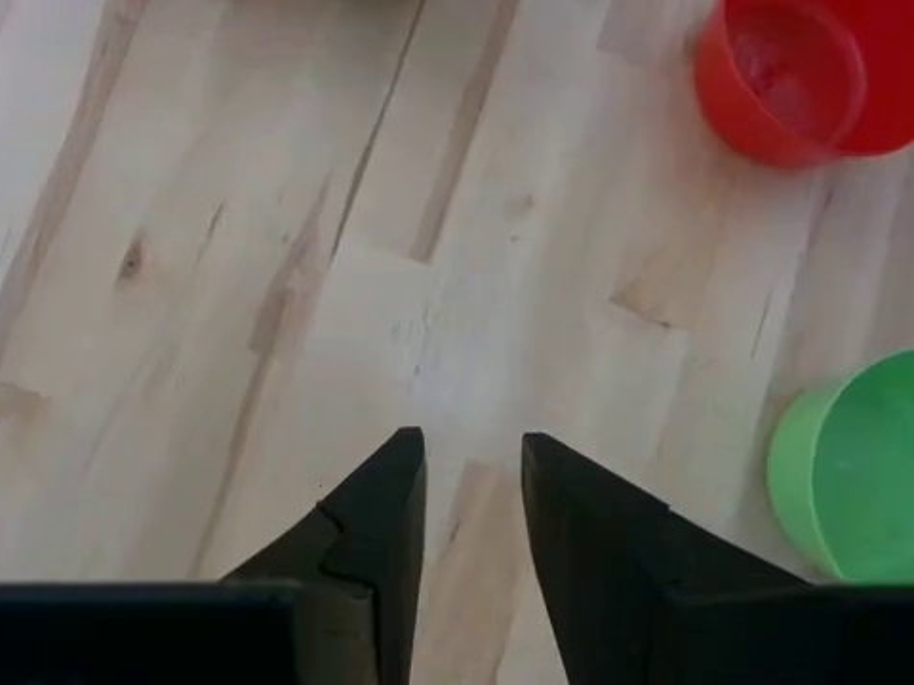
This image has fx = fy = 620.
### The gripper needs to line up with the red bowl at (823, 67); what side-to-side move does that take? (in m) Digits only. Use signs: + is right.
+0.202

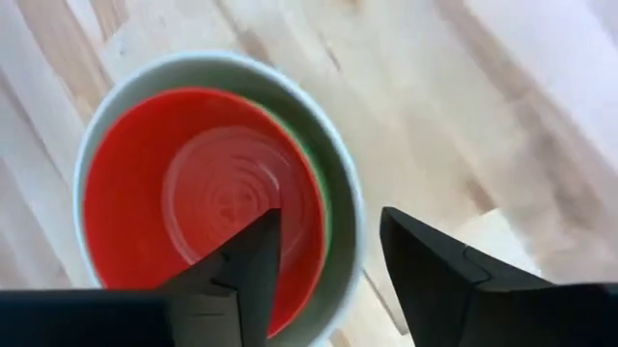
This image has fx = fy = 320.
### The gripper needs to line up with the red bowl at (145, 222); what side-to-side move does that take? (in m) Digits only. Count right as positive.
-0.101

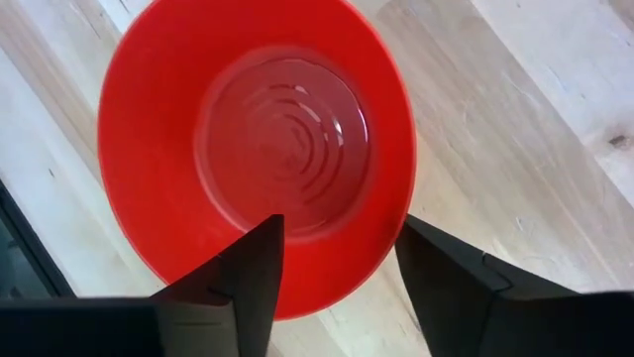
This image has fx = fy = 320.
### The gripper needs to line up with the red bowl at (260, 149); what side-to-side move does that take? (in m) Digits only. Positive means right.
-0.037

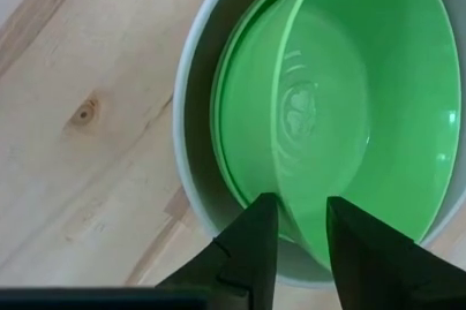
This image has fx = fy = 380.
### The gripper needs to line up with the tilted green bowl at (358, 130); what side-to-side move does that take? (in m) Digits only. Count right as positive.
+0.032

